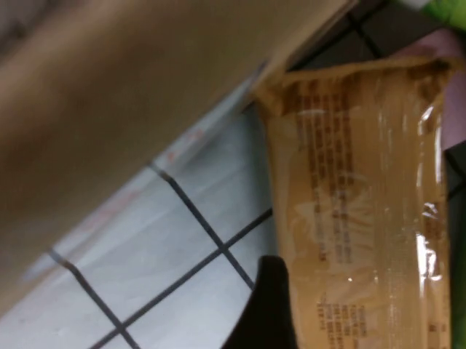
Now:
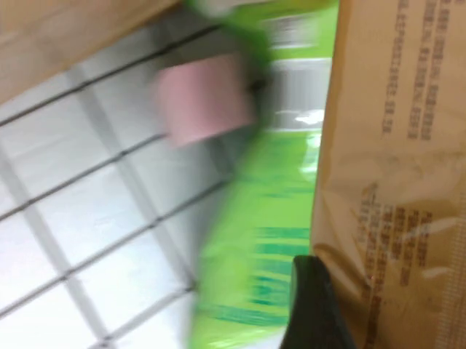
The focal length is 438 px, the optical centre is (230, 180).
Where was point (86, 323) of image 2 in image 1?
out of view
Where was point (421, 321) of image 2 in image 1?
out of view
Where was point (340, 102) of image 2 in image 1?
moved
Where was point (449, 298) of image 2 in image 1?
out of view
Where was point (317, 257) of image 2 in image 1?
on the gripper
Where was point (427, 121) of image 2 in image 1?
moved
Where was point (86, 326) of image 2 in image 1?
out of view
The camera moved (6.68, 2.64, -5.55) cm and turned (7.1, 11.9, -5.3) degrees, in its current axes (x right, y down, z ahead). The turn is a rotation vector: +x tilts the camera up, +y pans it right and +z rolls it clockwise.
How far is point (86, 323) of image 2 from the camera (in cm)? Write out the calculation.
Match in image 1: out of view, so can't triangulate
Estimated depth ~ 22.6 cm
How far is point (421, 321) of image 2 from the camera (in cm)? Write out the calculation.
Match in image 1: out of view, so can't triangulate
Estimated depth ~ 10.3 cm
